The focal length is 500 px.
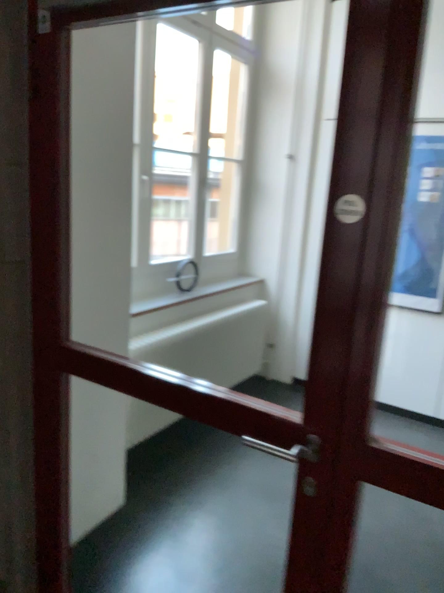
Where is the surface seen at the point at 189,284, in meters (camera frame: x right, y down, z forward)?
(-0.23, -0.04, 3.68)

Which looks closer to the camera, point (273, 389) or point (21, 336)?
point (21, 336)

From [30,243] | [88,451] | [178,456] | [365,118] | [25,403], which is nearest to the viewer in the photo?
[365,118]

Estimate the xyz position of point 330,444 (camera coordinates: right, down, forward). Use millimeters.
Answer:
(253, 357, 1149)

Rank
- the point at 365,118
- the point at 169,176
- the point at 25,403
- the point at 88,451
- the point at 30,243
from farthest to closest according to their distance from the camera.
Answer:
the point at 169,176
the point at 88,451
the point at 25,403
the point at 30,243
the point at 365,118

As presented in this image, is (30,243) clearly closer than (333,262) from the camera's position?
No

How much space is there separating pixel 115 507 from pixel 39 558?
2.21ft

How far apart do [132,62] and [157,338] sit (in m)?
1.53

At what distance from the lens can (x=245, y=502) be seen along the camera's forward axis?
2.62m

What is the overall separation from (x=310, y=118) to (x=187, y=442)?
2.49 metres

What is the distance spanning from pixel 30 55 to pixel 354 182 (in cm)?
106

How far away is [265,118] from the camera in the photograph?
157 inches

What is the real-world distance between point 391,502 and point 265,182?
252 centimetres

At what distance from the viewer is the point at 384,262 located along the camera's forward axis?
3.33ft

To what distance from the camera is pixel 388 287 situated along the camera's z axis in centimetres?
104

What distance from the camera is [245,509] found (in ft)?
8.42

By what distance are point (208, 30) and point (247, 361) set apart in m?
2.42

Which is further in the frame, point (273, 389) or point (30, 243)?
point (273, 389)

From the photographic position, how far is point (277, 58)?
3.87 m

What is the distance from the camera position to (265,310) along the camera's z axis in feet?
13.8

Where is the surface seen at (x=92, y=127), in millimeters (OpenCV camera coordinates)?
(-507, -640, 1963)

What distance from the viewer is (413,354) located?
3682 mm

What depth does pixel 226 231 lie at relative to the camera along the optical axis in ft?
13.5
